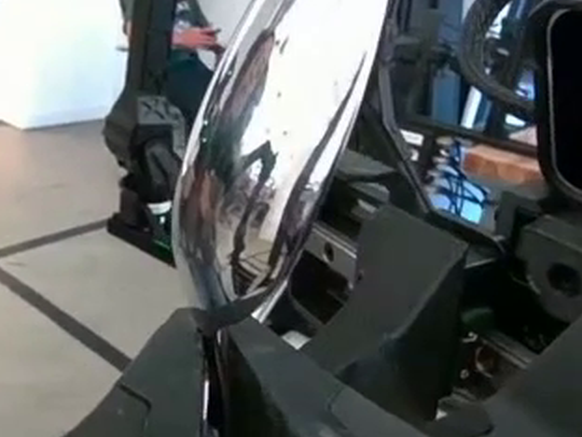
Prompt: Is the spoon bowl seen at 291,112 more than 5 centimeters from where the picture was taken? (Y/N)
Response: Y.

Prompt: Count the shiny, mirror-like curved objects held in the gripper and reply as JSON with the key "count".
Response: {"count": 1}

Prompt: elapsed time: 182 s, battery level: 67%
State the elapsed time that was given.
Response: The elapsed time given is 182 s.

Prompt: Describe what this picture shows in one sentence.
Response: A shiny, curved, mirror-like object is held upright between dark gripper fingers, with black equipment behind it and a pale floor with dark lines to the left.

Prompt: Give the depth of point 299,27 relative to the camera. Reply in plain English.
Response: 10.7 centimeters or so.

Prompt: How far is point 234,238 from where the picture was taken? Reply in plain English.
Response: It's 10.4 centimeters away.

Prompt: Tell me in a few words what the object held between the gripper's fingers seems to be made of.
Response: Polished, reflective metal.

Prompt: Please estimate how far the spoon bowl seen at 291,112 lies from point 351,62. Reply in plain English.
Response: Just about 1.3 centimeters.

